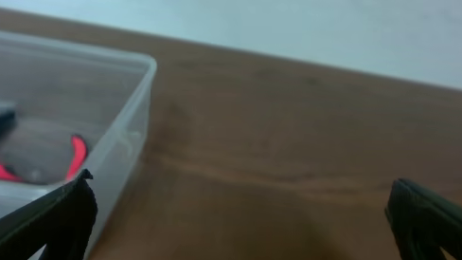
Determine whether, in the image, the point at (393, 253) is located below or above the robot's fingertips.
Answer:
below
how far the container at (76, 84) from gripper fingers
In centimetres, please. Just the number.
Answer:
29.7
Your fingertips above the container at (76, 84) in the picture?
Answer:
no
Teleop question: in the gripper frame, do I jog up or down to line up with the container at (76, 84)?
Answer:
down
